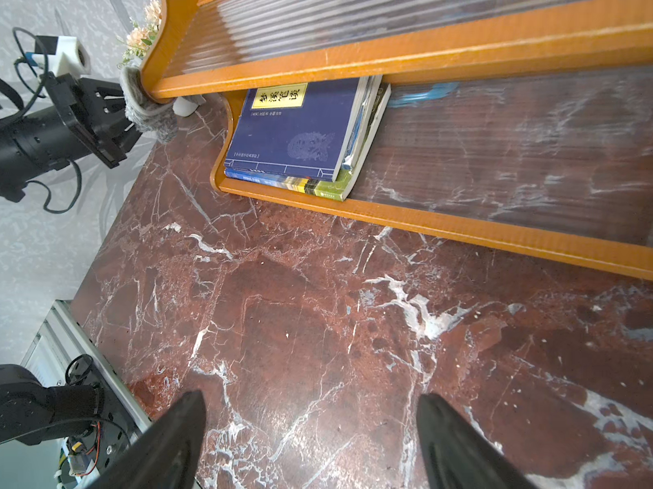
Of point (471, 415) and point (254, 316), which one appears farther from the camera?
point (254, 316)

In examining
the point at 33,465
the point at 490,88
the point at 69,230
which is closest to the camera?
the point at 490,88

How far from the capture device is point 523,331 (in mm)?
229

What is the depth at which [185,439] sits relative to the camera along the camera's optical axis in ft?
0.257

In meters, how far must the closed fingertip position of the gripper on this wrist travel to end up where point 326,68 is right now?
0.187

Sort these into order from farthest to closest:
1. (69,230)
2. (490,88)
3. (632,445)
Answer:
(69,230) > (490,88) > (632,445)

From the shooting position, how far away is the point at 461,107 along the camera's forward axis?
31.2 centimetres

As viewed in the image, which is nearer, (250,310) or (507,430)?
(507,430)

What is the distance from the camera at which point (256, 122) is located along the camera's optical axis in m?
0.382

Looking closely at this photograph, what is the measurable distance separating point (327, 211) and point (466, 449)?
0.270 meters

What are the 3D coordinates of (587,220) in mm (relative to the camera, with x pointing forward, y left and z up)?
(235, -208, 18)

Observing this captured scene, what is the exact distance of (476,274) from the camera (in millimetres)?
255

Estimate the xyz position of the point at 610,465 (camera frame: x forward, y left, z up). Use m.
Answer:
(0.189, -0.182, -0.133)

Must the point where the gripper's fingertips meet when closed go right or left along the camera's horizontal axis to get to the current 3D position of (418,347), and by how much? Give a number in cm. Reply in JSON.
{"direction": "right", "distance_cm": 8.8}

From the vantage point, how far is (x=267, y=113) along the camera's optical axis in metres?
0.376

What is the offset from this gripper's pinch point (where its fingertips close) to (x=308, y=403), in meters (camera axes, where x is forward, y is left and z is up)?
(0.183, 0.013, -0.099)

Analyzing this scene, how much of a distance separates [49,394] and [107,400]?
0.230 ft

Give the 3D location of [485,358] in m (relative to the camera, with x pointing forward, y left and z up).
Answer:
(0.233, -0.128, -0.087)

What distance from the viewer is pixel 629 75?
255mm

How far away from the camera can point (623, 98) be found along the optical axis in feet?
0.827

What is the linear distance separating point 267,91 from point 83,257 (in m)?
0.563

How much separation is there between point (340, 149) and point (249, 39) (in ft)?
0.421

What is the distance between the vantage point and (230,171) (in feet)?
1.299

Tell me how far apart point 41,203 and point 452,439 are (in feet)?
2.502

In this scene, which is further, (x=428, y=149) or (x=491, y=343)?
(x=428, y=149)

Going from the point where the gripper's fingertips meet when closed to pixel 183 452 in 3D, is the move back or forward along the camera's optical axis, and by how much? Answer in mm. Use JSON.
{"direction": "back", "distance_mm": 17}

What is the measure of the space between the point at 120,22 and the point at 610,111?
81.8 centimetres
